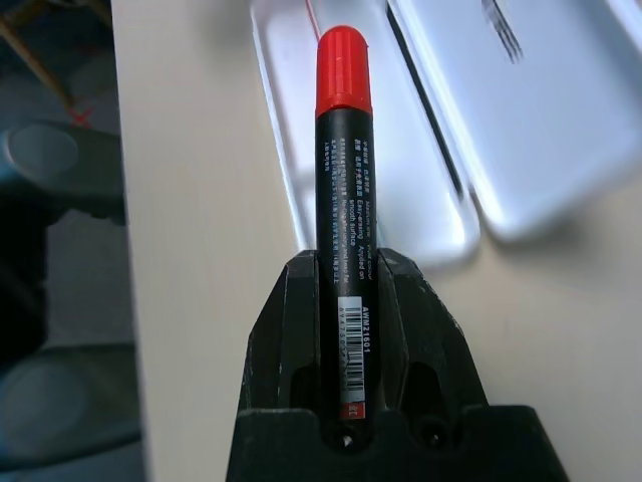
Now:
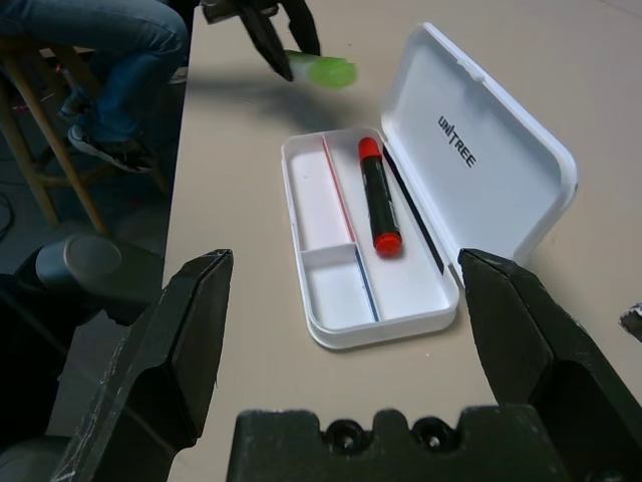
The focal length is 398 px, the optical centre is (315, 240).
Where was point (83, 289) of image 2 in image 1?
[42, 192]
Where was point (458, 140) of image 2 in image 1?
[502, 19]
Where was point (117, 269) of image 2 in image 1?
[76, 164]
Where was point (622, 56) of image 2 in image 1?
out of view
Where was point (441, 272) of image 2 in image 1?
[459, 196]
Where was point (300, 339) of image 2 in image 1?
hidden
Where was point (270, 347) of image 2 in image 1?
[261, 294]
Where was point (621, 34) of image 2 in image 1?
out of view
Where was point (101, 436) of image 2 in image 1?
on the gripper
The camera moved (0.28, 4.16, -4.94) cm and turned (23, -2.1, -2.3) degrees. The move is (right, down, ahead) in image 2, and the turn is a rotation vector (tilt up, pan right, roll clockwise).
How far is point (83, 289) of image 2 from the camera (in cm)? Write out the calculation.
Match in image 1: (42, 192)
Lens distortion: small
Without the rotation = (42, 192) rotated by (-23, 2.1, 2.3) degrees = (55, 343)
Parallax in y = 343 - 289 = 54 px
Pixels from centre = 343 - 240 = 103 px
Depth = (focal length × move down - pixels from centre × move ahead) / parallax = (398 × 4.16 - 103 × (-4.94)) / 54 = (1655.68 - (-508.82)) / 54 = 2164.5 / 54 = 40.1 cm
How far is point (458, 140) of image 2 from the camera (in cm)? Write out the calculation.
Match in image 1: (502, 19)
Lens distortion: small
Without the rotation = (502, 19) rotated by (-23, 2.1, 2.3) degrees = (501, 203)
Parallax in y = 203 - 140 = 63 px
Pixels from centre = 203 - 240 = -37 px
Depth = (focal length × move down - pixels from centre × move ahead) / parallax = (398 × 4.16 - (-37) × (-4.94)) / 63 = (1655.68 - 182.78) / 63 = 1472.9 / 63 = 23.4 cm
